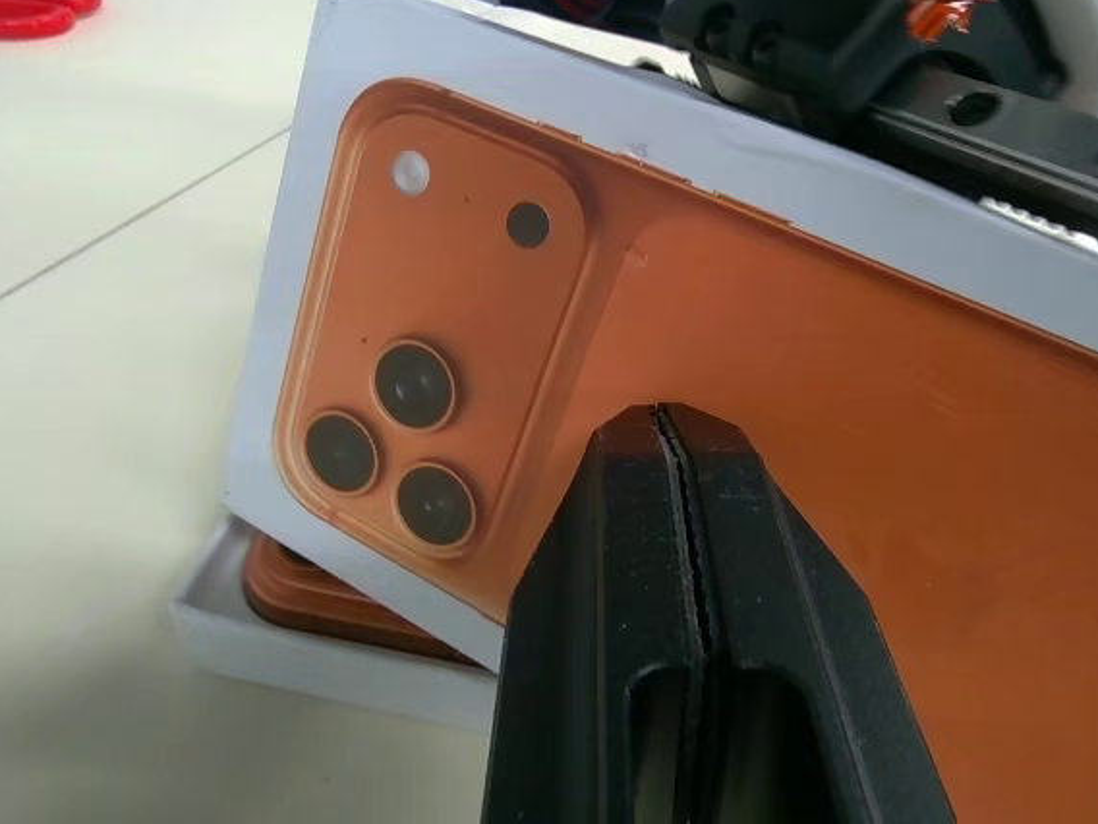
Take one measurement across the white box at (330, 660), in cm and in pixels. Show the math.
Real size: about 5.5 cm
Endpoints: (190, 574), (432, 722)
Size in the image = sqrt((432 - 190)^2 + (722 - 574)^2) = 284 px
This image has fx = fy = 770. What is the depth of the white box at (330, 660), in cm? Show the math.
Depth = focal length * real size / size in the image = 770 * 5.5 / 284 = 14.9 cm
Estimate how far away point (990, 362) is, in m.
0.090
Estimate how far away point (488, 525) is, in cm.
12.0
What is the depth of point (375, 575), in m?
0.132
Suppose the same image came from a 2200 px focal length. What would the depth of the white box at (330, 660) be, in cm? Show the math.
Depth = focal length * real size / size in the image = 2200 * 5.5 / 284 = 42.6 cm
